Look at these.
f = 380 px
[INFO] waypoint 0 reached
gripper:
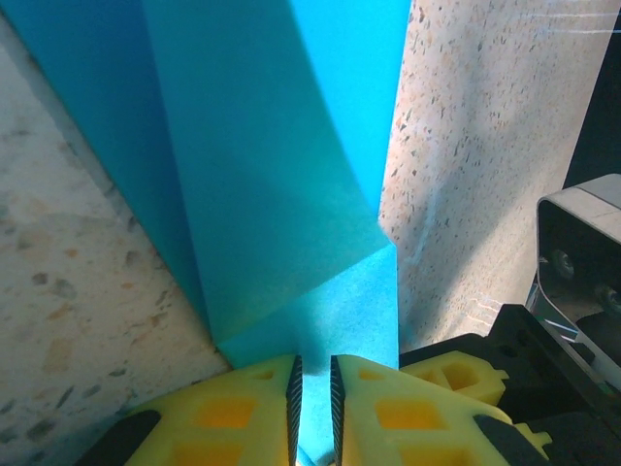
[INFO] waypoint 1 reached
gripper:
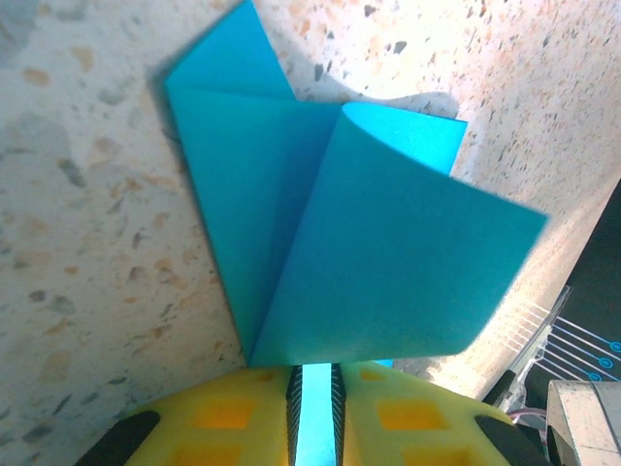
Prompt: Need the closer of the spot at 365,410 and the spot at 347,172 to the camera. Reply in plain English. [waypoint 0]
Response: The spot at 365,410, I think.

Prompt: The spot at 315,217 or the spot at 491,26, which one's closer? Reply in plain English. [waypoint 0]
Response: The spot at 315,217.

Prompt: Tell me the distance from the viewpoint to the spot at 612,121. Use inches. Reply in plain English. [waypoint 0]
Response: Depth: 18.7 inches.

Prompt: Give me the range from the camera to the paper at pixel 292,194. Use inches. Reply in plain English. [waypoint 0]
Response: It's about 3.0 inches away.

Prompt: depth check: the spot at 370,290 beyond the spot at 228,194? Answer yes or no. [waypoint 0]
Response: Yes.

